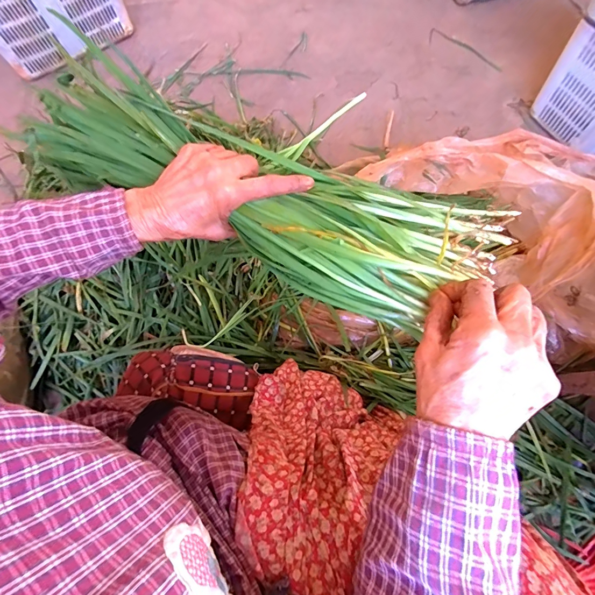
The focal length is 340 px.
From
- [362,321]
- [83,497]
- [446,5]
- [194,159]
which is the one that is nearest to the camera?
[83,497]

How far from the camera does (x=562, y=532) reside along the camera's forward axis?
59.2 cm

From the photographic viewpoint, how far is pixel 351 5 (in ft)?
3.955

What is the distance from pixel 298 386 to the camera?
0.538m

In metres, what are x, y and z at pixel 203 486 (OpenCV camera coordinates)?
(-0.091, 0.181, 0.330)

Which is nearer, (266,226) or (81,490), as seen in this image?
(81,490)

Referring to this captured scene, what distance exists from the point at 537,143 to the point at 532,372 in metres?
0.536

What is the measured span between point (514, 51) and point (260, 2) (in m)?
0.862

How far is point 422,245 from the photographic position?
0.316m

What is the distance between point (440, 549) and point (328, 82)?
116.9 centimetres

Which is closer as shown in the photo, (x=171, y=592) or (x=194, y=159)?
(x=171, y=592)

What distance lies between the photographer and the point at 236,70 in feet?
3.582

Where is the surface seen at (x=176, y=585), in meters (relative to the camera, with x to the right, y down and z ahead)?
(-0.064, 0.151, 0.181)

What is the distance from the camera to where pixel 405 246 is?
0.292 meters

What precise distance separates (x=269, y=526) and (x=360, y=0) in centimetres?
156.1

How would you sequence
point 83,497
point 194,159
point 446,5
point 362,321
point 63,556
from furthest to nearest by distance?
point 446,5, point 362,321, point 194,159, point 83,497, point 63,556

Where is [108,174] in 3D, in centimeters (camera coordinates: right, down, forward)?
(-20.3, -13.2, 37.0)

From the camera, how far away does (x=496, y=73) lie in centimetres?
103.7

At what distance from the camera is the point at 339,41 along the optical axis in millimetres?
1133

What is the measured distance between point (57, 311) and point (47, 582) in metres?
0.696

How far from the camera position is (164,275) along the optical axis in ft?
2.248

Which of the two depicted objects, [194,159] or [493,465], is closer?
[493,465]

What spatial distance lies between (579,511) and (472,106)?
101.2cm
